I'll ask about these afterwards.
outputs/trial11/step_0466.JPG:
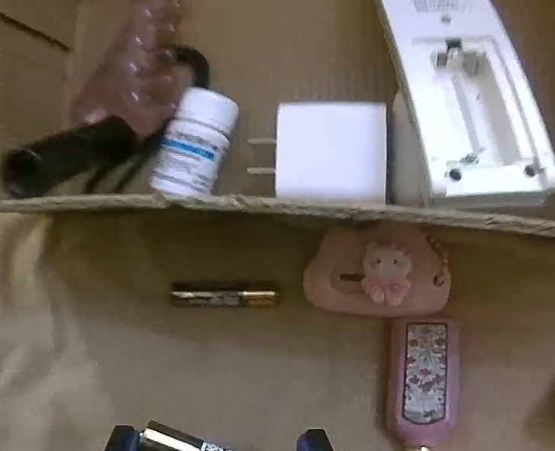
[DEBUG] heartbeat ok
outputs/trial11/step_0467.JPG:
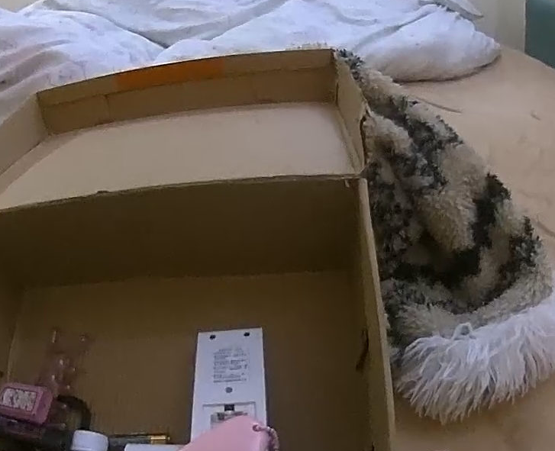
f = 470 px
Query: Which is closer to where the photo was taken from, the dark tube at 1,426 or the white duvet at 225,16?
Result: The dark tube.
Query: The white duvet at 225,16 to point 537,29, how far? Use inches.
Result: 37.5 inches.
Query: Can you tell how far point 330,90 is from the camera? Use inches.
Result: 16.1 inches.
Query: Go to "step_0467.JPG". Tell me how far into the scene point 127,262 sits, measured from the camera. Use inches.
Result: 13.2 inches.
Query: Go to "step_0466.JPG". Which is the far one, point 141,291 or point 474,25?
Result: Point 141,291.
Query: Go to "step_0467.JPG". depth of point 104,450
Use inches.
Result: 10.3 inches.
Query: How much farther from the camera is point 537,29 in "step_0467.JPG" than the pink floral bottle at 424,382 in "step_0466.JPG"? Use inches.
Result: 42.7 inches.
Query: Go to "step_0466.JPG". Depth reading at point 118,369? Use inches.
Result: 7.4 inches.
